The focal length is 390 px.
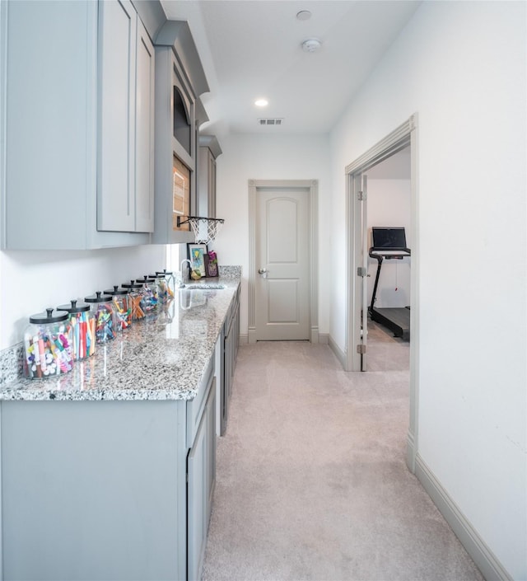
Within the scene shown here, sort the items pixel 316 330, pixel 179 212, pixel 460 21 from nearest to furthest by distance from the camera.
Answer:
pixel 460 21 < pixel 179 212 < pixel 316 330

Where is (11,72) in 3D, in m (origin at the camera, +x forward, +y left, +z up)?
(1.13, 0.73, 0.63)

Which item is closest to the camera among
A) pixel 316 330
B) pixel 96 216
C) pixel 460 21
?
pixel 96 216

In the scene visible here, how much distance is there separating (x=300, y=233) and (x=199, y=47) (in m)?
2.74

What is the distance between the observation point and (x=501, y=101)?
1428 mm

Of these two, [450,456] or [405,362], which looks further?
[405,362]

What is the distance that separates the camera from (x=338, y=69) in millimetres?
2986

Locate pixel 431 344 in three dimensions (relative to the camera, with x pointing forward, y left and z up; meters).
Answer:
(2.04, -0.88, -0.28)

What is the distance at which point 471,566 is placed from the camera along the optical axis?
5.09 ft

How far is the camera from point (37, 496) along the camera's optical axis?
1.11 meters

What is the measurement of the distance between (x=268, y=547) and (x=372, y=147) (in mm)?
2693

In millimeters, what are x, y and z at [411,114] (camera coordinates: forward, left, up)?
(2258, -855, 1014)

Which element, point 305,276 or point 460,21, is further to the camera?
point 305,276

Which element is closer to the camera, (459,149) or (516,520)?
(516,520)

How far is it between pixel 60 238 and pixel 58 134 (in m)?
0.30

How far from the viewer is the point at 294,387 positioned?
3.48 meters

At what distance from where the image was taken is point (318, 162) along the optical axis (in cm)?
488

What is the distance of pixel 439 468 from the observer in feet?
6.31

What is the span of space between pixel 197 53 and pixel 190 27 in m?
0.35

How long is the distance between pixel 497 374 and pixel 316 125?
3.70 meters

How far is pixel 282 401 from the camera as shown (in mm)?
3162

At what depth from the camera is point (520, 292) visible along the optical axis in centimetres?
133

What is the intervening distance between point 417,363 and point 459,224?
0.86m
